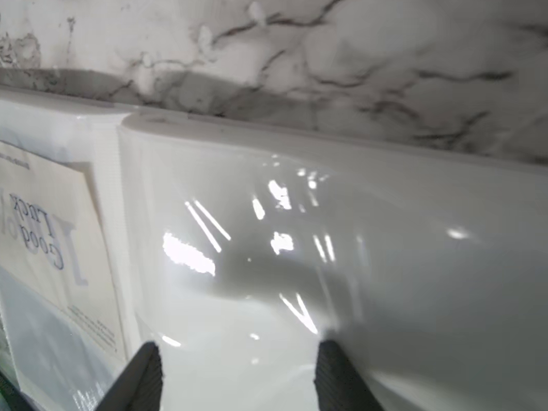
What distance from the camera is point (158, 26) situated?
3.93 inches

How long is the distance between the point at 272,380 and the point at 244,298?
2.9cm

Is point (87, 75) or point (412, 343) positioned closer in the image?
point (412, 343)

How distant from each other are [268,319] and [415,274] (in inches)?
1.86

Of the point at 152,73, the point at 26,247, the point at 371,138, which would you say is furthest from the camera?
the point at 26,247

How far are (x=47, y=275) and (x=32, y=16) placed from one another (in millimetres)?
125

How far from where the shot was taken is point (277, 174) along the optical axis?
0.089 meters

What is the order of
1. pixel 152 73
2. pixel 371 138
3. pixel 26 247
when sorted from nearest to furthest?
1. pixel 371 138
2. pixel 152 73
3. pixel 26 247

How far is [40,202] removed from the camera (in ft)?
0.523

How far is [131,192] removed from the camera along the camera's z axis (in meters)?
0.119

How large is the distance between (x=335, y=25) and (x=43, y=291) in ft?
0.698

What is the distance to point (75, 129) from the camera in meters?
0.126

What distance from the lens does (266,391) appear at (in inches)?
4.90

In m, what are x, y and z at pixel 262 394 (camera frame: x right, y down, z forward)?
(-0.005, 0.060, 0.127)

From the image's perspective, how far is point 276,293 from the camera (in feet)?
0.343

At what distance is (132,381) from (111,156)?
0.240 ft

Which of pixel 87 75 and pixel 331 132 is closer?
pixel 331 132

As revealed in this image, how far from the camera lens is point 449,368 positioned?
0.087 meters

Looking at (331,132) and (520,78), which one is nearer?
(520,78)

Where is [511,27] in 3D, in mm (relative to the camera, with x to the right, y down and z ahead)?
(42, -30, 63)

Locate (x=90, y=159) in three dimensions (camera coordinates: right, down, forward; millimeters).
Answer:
(-72, -17, 128)

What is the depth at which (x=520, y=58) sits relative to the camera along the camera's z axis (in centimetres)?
6.5
